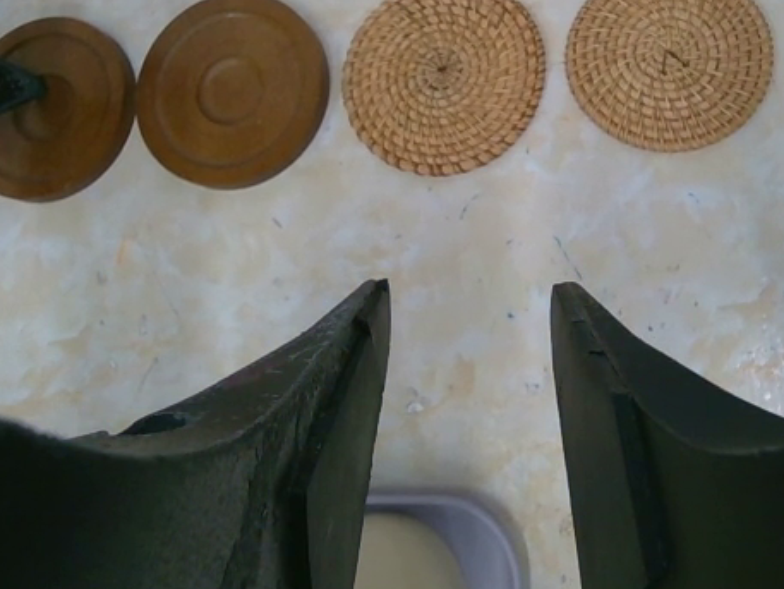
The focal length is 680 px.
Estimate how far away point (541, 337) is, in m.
0.318
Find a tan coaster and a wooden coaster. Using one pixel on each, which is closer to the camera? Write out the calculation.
Tan coaster: at (668, 43), depth ≈ 33.0 cm
Wooden coaster: at (234, 86), depth ≈ 36.4 cm
Comparison: 33.0 < 36.4
Closer to the camera: tan coaster
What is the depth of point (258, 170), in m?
0.350
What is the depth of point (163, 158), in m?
0.361
